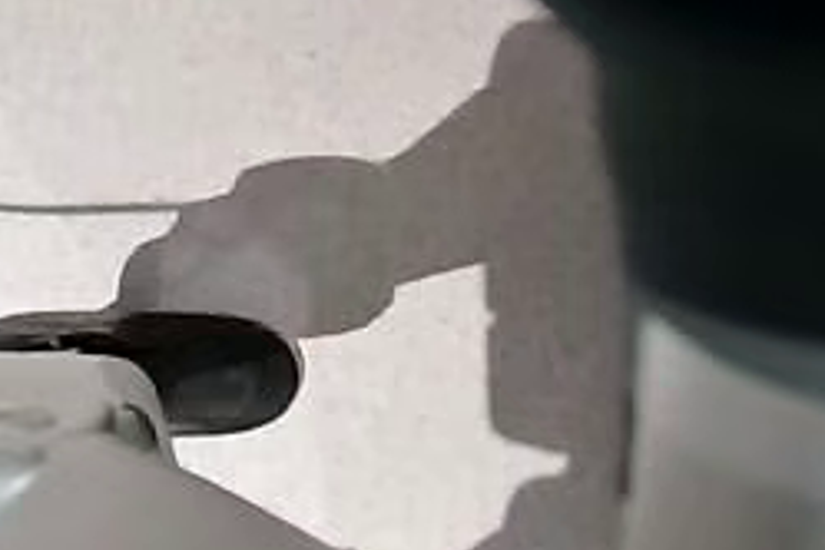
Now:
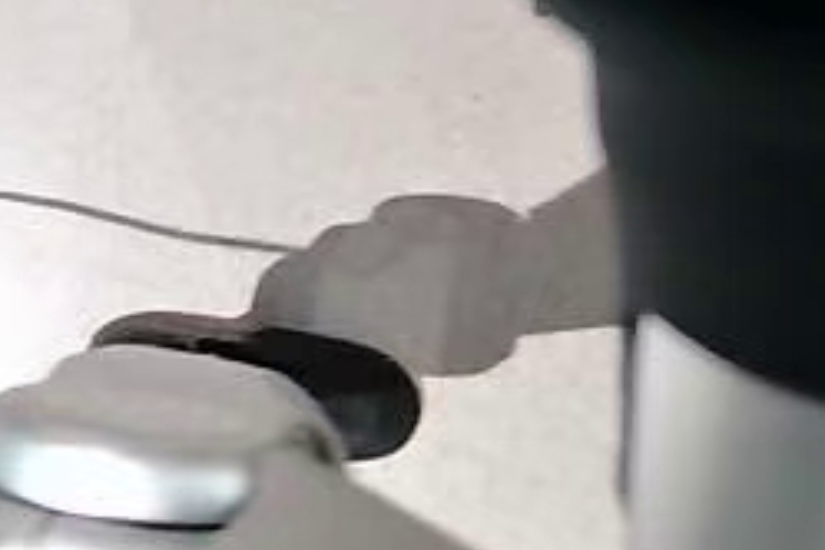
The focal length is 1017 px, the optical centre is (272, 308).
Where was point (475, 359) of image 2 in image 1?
[348, 314]
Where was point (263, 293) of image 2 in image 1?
[128, 279]
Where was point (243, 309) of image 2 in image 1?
[109, 299]
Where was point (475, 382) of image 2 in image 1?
[352, 337]
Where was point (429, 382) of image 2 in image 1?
[305, 344]
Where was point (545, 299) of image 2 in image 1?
[406, 242]
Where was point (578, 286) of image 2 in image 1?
[437, 224]
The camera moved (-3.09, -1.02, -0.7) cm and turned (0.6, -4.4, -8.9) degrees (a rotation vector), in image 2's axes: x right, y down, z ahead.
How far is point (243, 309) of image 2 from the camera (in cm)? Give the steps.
In image 1: (109, 299)
Lens distortion: small
With the camera's turn undone = (109, 299) rotated by (-0.6, 4.4, 8.9) degrees = (190, 291)
Parallax in x = 190 - 243 = -53 px
Pixels from centre = 190 - 272 = -82 px
Depth = (focal length · move right - pixels from centre · move ahead) / parallax = (1017 · (-3.09) - (-82) · (-0.7)) / (-53) = (-3142.53 - 57.4) / (-53) = -3199.93 / (-53) = 60.4 cm
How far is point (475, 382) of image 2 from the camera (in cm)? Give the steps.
In image 1: (352, 337)
Lens distortion: small
With the camera's turn undone = (352, 337) rotated by (-0.6, 4.4, 8.9) degrees = (425, 366)
Parallax in x = 425 - 475 = -50 px
Pixels from centre = 425 - 272 = 153 px
Depth = (focal length · move right - pixels from centre · move ahead) / parallax = (1017 · (-3.09) - 153 · (-0.7)) / (-50) = (-3142.53 - (-107.1)) / (-50) = -3035.43 / (-50) = 60.7 cm
